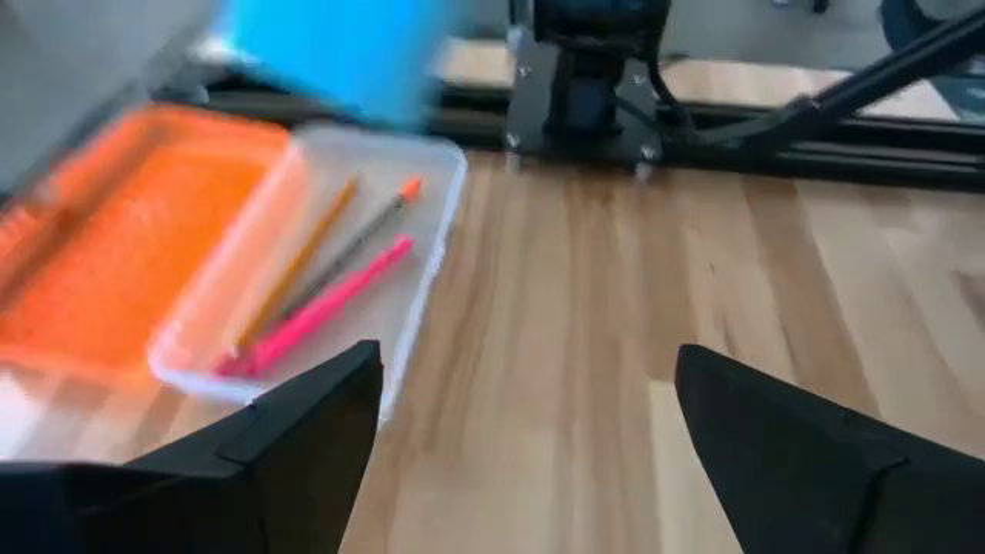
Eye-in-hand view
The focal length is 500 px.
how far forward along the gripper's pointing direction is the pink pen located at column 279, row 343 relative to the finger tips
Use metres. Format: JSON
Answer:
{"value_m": 0.171}
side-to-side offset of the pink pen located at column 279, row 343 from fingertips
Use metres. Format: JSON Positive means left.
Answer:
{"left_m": 0.141}
